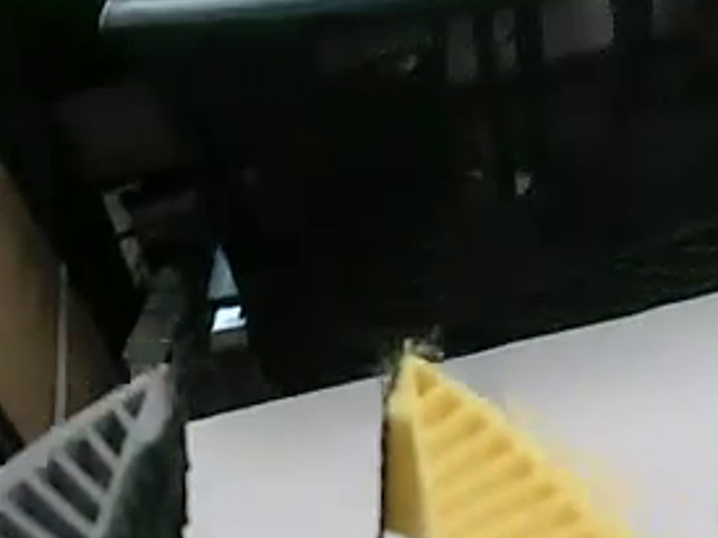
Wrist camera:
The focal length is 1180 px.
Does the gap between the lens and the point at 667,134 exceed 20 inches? yes
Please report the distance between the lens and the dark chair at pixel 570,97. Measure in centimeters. The camera is 67.4 centimeters from the dark chair at pixel 570,97.
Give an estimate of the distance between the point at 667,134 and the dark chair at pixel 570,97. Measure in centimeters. 8.3 centimeters
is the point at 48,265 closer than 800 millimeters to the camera no
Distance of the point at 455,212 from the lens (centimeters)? I'd say 73.4 centimeters.
